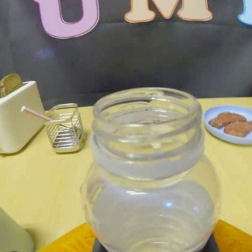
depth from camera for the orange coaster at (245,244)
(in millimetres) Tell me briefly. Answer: In camera coordinates, the orange coaster at (245,244) has a depth of 79 mm.
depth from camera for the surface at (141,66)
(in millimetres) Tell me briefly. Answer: In camera coordinates, the surface at (141,66) has a depth of 778 mm.
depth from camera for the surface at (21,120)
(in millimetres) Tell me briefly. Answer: In camera coordinates, the surface at (21,120) has a depth of 517 mm.
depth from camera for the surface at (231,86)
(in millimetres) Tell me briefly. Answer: In camera coordinates, the surface at (231,86) has a depth of 753 mm.
